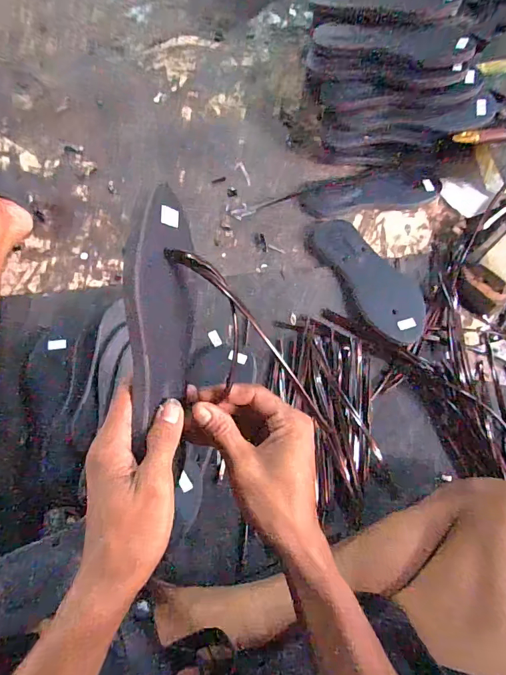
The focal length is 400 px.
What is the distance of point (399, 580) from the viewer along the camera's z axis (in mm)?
416

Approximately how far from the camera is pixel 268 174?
711 millimetres

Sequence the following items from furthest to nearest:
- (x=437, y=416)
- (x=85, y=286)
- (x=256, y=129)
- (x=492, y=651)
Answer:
(x=256, y=129) > (x=85, y=286) > (x=437, y=416) > (x=492, y=651)

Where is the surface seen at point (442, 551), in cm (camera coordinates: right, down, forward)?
(20.0, 22.5, 42.7)

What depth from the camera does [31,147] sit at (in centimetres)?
72.1

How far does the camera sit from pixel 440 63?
63.7 centimetres

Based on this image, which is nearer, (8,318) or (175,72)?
(8,318)

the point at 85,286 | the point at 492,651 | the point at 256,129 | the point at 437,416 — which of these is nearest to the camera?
the point at 492,651

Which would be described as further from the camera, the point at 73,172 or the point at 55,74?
the point at 55,74

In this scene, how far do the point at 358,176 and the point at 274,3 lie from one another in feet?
1.513

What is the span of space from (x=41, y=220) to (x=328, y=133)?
0.519 meters

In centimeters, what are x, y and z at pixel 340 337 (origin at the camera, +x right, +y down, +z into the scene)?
(12.7, 0.0, 58.7)

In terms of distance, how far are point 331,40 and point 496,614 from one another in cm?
84.8

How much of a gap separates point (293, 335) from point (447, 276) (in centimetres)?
25.3

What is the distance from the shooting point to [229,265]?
2.110 feet

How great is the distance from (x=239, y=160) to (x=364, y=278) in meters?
0.314

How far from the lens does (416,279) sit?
0.622 metres

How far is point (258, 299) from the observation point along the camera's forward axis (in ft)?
2.031

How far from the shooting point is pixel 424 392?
0.568 metres

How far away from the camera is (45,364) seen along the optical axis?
55.9cm

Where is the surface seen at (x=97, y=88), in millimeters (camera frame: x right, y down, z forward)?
(-294, -472, 767)

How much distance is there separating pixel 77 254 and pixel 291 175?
387 millimetres

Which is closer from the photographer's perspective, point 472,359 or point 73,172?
point 472,359
